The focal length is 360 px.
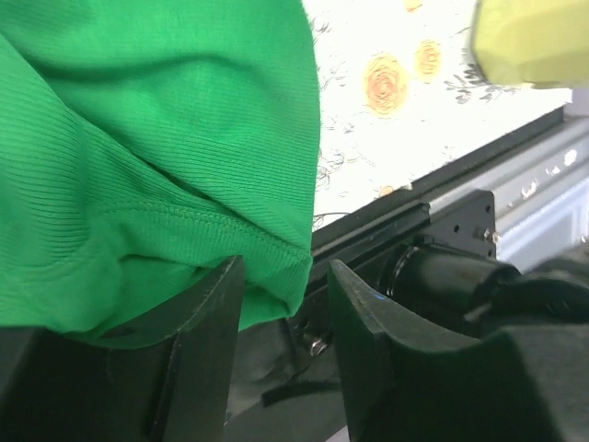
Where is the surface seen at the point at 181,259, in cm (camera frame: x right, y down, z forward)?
(-4.0, 1.3, 13.7)

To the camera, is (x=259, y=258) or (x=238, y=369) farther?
(x=238, y=369)

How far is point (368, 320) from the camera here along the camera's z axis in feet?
0.276

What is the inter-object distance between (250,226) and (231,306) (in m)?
0.034

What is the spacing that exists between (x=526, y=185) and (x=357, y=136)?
20.7cm

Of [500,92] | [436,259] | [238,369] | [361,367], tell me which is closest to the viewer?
[361,367]

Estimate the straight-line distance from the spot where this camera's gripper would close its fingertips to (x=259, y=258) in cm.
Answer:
1.1

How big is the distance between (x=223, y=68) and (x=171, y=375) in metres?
0.097

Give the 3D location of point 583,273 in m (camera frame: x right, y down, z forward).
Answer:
(0.117, 0.019, 0.141)

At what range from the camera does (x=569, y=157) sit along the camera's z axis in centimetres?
35.2

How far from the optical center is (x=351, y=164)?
0.688 feet

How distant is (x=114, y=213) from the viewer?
12.4 centimetres

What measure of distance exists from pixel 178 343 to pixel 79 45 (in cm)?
9.1

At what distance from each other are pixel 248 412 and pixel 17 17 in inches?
7.99

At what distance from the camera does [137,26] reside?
106 millimetres

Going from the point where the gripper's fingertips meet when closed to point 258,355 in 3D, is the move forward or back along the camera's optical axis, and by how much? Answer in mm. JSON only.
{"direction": "forward", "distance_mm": 53}

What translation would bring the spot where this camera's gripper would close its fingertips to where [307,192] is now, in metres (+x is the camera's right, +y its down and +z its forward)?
(0.010, -0.032, 0.011)

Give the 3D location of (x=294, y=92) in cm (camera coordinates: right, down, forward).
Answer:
(0.3, -5.1, 14.0)

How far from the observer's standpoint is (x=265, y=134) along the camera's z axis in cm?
13.9

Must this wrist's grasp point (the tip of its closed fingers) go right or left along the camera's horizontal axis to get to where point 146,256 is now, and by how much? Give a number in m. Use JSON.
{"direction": "left", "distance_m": 0.052}

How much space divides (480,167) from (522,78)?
0.224ft

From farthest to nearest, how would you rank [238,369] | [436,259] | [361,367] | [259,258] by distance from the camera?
1. [436,259]
2. [238,369]
3. [259,258]
4. [361,367]

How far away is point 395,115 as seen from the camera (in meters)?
0.220

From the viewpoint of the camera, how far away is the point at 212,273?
124 mm

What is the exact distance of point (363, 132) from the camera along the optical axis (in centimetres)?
21.0

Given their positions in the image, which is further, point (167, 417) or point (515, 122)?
point (515, 122)

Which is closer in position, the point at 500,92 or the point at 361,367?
the point at 361,367
